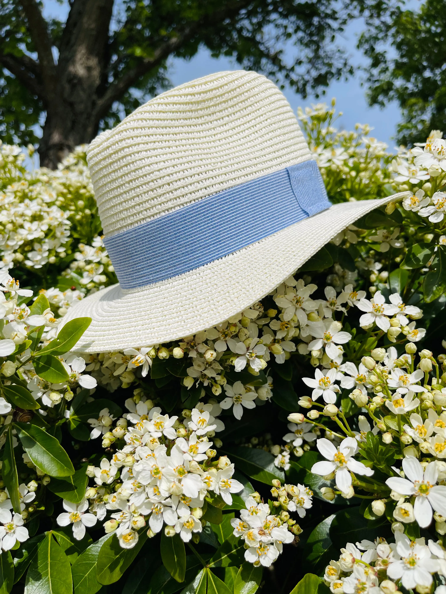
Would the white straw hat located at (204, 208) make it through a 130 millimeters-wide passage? No
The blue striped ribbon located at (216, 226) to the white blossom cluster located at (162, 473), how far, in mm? Going straight from the blue striped ribbon located at (216, 226) to the white blossom cluster located at (162, 473) covers 197 millimeters.
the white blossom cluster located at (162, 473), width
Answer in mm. A grasp on the white blossom cluster located at (162, 473) requires a jaw opening of about 100 millimeters.
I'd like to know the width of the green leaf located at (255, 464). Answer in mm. The green leaf located at (255, 464) is approximately 26 millimeters in width.
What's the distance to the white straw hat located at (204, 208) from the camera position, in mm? Relative to the camera, the white straw hat located at (204, 208) sits at a depth of 406 millimeters.
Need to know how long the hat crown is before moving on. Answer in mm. At full length, the hat crown measures close to 183 millimeters.
